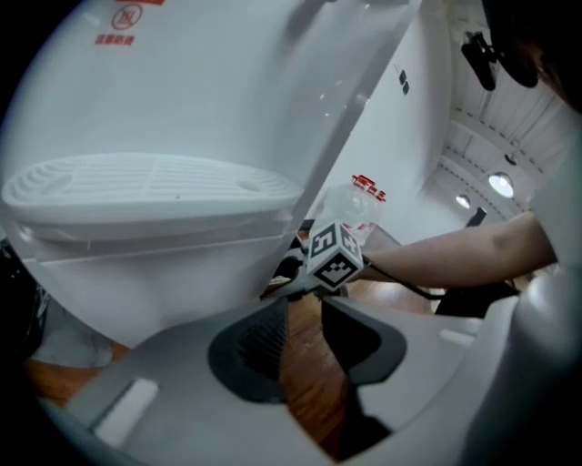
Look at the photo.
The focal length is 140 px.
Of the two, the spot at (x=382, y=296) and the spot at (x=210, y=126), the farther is the spot at (x=382, y=296).
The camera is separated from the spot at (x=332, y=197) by 82 centimeters.
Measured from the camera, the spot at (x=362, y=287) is 74 centimeters away.
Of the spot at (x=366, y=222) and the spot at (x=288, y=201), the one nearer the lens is the spot at (x=288, y=201).
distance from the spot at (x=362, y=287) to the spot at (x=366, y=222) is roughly 54 centimeters
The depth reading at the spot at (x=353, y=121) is 11 centimeters.
